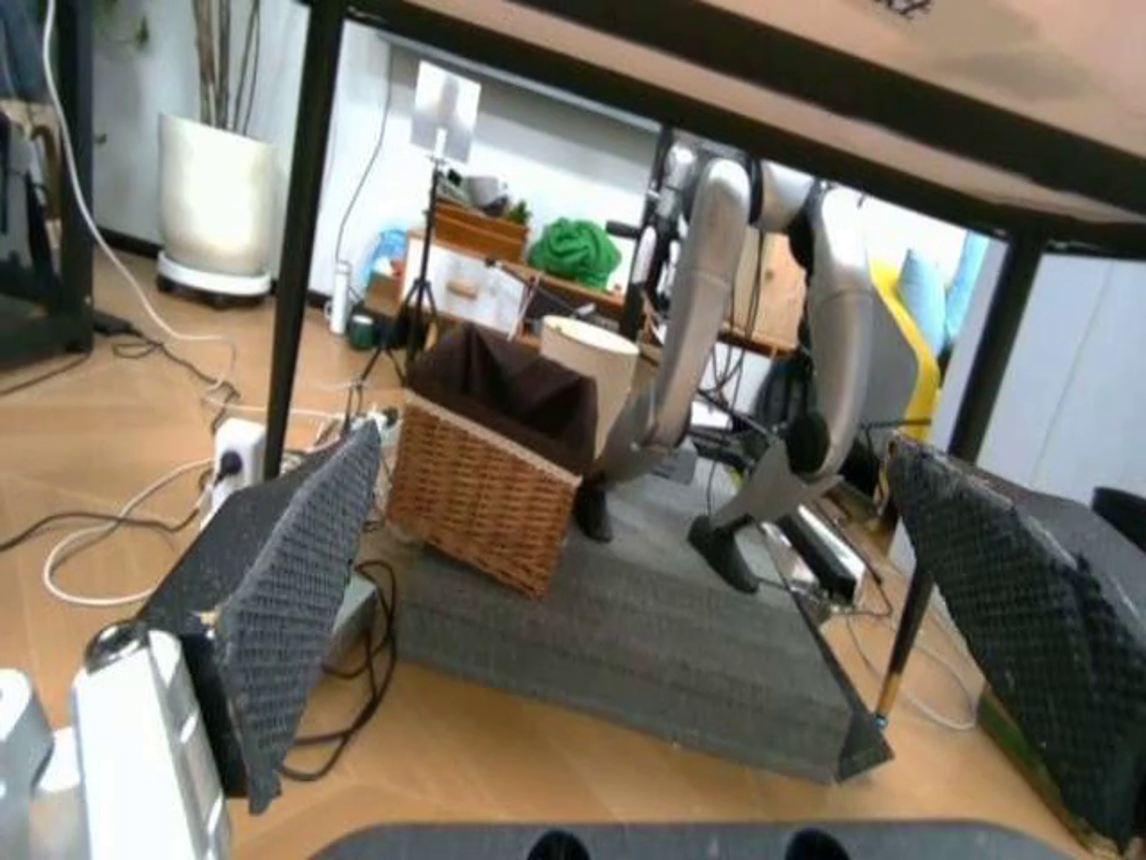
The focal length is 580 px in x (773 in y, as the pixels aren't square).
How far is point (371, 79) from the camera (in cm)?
237.1
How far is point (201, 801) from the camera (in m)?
0.067
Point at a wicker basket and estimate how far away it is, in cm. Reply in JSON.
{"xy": [475, 493], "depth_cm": 94.6}
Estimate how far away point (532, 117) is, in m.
2.407
